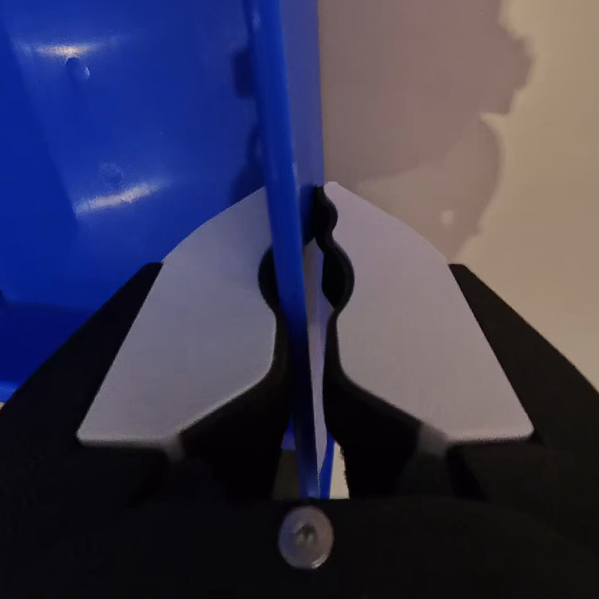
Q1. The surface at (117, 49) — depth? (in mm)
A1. 150 mm

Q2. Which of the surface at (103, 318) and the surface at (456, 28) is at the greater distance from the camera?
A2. the surface at (456, 28)

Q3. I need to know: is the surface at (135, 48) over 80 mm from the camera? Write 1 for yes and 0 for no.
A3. 1

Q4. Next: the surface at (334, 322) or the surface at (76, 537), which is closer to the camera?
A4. the surface at (76, 537)

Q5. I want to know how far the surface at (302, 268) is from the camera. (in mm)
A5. 90 mm

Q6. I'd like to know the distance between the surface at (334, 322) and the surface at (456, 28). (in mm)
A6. 110 mm

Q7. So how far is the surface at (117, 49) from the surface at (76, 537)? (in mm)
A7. 152 mm

